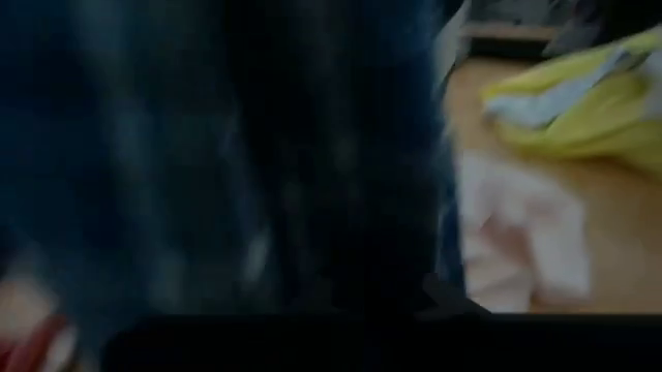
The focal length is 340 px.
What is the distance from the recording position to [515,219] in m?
0.229

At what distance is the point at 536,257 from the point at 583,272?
0.034m

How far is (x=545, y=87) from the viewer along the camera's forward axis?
41.0cm

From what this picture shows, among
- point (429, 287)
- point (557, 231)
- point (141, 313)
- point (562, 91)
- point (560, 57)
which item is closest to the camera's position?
point (429, 287)

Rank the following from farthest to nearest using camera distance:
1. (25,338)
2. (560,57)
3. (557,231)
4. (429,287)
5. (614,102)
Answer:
(560,57) → (614,102) → (557,231) → (25,338) → (429,287)

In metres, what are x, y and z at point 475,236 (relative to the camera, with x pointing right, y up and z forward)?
(0.097, -0.032, 0.230)

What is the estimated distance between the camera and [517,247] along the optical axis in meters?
0.227

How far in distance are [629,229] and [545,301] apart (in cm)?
11.2

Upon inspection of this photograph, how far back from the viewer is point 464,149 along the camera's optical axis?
37.2 cm

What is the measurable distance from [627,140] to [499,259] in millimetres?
203

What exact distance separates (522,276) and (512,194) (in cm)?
5.9

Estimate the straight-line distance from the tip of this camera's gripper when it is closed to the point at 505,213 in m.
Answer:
0.164

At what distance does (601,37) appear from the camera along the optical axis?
474 mm

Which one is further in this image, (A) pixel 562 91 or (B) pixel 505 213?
(A) pixel 562 91

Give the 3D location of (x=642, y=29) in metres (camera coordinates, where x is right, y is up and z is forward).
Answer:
(0.403, 0.209, 0.434)

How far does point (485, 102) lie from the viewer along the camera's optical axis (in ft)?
1.408

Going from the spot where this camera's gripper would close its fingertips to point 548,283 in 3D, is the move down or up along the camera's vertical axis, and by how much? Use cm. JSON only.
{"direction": "down", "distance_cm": 4.2}

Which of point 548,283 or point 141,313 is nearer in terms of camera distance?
point 141,313

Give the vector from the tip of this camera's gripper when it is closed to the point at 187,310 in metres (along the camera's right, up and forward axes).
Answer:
(-0.059, -0.022, 0.002)

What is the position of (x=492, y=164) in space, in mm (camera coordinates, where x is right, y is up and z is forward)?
(126, 19, 263)

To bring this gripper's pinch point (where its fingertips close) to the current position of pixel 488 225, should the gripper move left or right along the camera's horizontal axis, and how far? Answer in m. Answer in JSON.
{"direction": "right", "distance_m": 0.097}

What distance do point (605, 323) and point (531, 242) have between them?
221mm

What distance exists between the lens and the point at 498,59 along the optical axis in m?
0.560

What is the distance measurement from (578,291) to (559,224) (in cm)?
6.6

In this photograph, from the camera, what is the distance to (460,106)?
44.7 cm

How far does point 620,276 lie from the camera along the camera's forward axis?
233 millimetres

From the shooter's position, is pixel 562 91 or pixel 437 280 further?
pixel 562 91
